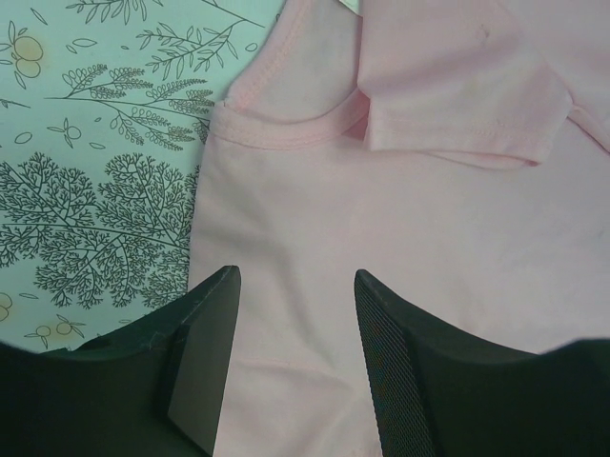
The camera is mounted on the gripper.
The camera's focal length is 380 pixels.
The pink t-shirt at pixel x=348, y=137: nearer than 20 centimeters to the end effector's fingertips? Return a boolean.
true
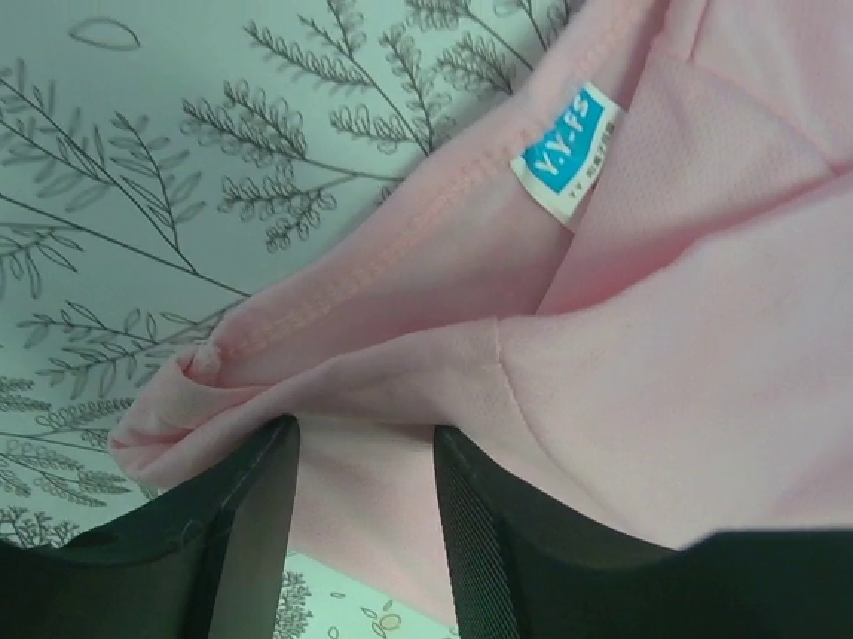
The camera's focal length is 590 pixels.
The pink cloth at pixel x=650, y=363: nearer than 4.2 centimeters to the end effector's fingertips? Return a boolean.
false
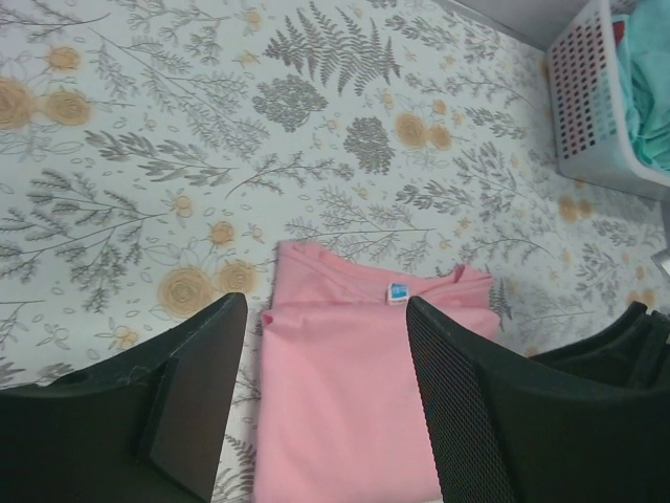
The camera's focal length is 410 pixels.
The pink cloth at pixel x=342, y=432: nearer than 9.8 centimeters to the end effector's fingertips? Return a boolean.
false
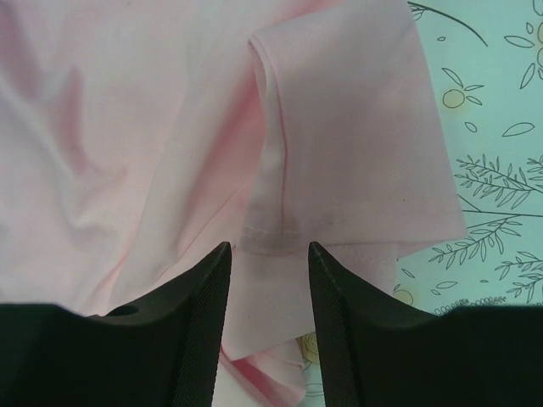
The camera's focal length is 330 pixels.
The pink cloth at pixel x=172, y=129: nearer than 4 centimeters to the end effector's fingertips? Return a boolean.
false
